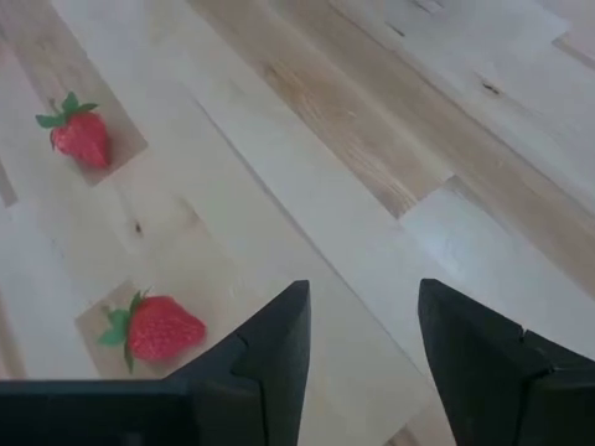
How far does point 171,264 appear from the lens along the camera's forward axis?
0.239 meters

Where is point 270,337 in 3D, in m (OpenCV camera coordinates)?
(-0.005, 0.020, 0.072)

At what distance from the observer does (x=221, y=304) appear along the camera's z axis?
223mm

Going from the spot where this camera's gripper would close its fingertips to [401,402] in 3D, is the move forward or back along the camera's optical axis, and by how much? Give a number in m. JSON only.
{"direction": "forward", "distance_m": 0.077}

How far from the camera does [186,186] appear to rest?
25.7 cm

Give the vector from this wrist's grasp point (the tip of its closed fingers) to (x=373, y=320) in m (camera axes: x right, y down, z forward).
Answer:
(0.020, 0.030, 0.094)

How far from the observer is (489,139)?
8.95 inches

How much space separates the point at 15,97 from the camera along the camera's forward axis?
32.1 centimetres

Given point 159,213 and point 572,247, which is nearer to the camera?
point 572,247

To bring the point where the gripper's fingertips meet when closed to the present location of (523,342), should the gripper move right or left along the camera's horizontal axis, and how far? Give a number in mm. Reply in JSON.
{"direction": "right", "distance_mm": 20}

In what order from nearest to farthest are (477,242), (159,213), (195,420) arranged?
(195,420), (477,242), (159,213)

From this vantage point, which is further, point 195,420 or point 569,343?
point 569,343

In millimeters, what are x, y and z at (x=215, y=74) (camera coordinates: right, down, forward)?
(-57, -104, 290)

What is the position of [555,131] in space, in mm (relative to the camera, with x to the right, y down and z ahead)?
(149, -53, 221)

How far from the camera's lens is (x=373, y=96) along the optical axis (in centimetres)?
25.5

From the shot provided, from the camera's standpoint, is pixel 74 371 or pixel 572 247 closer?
pixel 572 247

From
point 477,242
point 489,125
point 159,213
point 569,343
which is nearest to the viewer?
point 569,343

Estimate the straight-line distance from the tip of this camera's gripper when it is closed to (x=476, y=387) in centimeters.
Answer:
4.1

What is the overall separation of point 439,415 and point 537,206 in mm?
120

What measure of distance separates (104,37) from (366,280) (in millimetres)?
283

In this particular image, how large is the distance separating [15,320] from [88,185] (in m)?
0.090

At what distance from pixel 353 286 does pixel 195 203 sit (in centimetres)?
11.0

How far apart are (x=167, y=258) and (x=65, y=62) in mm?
198

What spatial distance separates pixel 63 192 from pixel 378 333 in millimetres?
221

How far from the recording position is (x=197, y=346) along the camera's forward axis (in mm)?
216

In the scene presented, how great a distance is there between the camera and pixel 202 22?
1.028 feet

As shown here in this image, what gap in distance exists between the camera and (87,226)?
261 millimetres
